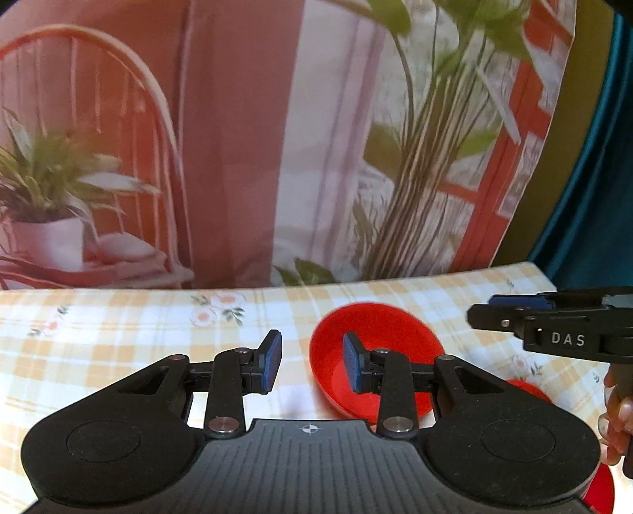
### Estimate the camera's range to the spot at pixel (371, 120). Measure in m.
Approximately 0.299 meters.

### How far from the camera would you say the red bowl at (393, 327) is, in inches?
Depth: 10.5 inches.

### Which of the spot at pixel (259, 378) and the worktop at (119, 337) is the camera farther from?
The worktop at (119, 337) is further.

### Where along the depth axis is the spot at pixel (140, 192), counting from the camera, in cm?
30.4 centimeters.

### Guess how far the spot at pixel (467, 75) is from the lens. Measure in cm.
It's roughly 26.0 centimeters from the lens.

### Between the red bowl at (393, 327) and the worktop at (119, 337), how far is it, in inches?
Roughly 10.9 inches in a straight line.

